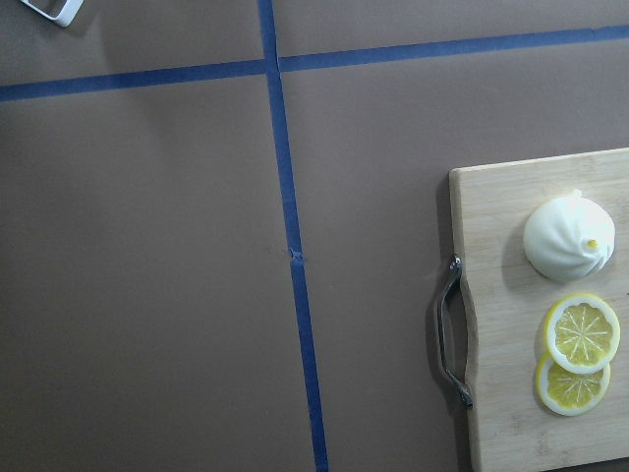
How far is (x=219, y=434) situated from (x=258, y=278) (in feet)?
0.392

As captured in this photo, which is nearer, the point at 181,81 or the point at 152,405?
the point at 181,81

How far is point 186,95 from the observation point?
31.0 centimetres

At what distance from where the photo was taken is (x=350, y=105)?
31.9cm

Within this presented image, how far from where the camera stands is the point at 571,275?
0.981ft

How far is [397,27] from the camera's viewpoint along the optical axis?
316 mm

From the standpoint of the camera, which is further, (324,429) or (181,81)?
(324,429)

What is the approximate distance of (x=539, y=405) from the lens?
33.3 centimetres

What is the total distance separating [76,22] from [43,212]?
5.07 inches

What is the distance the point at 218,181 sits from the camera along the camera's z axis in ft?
1.044

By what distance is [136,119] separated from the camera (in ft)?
1.016

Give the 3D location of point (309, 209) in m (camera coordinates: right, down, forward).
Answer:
(-0.004, -0.020, 0.325)

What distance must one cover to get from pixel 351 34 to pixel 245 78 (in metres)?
0.079

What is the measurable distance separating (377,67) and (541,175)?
0.445ft

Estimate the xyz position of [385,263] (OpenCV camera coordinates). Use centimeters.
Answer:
(5.2, 1.8, 33.3)

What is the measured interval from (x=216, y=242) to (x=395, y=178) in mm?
135

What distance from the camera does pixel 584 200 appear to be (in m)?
0.303

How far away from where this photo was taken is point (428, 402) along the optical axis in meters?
0.347

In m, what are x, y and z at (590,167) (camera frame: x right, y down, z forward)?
(0.193, -0.050, 0.320)

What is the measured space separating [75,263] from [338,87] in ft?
0.720
